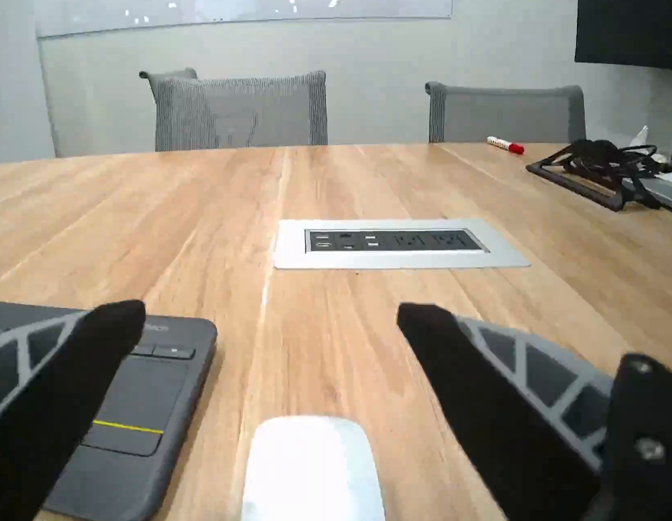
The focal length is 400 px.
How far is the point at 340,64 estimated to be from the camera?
7.728 feet

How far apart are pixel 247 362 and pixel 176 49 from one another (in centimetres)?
258.7

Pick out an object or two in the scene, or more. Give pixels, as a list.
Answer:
- white mouse [312,516]

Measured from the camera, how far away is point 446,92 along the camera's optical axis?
3.286 ft

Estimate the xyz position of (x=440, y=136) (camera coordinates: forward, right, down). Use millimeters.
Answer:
(1016, 275, -313)

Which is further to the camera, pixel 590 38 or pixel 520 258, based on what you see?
pixel 590 38

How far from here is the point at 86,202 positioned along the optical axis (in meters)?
0.528

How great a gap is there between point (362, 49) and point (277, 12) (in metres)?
0.573

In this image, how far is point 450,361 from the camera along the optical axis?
0.308 feet

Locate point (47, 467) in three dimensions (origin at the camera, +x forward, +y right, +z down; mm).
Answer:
(69, -56, 44)

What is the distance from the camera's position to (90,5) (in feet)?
6.654

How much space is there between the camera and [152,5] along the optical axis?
2080 mm

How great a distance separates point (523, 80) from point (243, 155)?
1439mm

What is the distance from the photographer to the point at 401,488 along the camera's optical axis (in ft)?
0.627

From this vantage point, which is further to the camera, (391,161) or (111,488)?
(391,161)

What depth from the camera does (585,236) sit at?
46.6 cm

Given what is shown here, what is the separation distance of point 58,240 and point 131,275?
0.149 metres

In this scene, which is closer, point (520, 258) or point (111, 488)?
point (111, 488)
